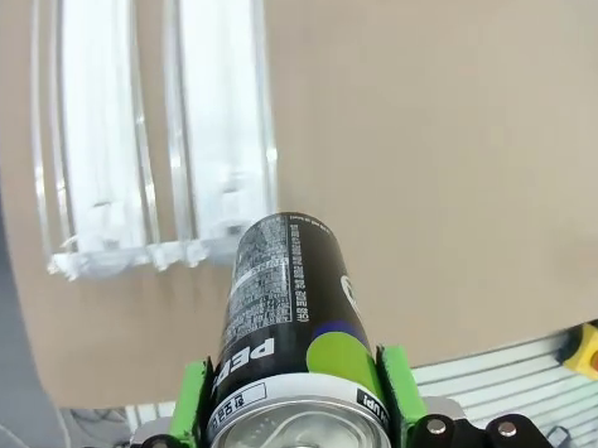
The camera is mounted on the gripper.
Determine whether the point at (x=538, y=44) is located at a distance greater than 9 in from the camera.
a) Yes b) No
a)
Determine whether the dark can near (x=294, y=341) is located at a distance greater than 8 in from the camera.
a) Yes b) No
b)
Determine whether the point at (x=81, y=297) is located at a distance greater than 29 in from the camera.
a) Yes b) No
b)
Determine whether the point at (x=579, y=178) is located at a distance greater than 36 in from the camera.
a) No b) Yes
a)
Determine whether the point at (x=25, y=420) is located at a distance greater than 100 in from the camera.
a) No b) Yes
a)
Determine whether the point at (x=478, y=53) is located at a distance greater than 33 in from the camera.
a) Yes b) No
b)
